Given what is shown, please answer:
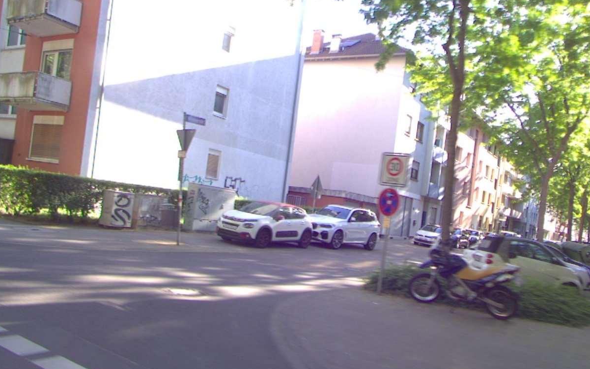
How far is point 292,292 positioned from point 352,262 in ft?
24.3

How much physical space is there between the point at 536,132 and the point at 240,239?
1744 cm

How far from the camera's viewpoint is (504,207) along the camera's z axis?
6316cm

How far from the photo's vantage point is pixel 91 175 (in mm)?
17543

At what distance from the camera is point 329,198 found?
28.1 metres

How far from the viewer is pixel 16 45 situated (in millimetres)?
22808

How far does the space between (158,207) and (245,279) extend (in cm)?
717

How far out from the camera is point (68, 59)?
62.5ft

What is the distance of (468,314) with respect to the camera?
8714 mm

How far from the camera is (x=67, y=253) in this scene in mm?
9995

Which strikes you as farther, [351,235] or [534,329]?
[351,235]

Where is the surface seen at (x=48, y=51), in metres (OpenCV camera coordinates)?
(-9.22, -4.75, 19.28)

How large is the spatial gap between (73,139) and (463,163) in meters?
36.1

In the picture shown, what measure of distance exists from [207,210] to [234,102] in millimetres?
7208

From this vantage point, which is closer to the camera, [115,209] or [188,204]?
[115,209]

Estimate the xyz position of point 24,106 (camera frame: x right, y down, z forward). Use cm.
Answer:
(-955, -264, 1814)

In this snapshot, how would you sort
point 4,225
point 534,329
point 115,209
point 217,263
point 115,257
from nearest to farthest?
point 534,329
point 115,257
point 217,263
point 4,225
point 115,209

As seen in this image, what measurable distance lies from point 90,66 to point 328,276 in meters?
11.4

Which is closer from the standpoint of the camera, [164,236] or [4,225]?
[4,225]

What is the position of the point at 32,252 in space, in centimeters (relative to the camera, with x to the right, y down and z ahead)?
(-497, 126, 953)

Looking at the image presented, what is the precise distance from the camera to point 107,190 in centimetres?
1505

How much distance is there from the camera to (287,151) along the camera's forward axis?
1064 inches

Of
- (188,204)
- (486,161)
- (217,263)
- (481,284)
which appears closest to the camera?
(481,284)
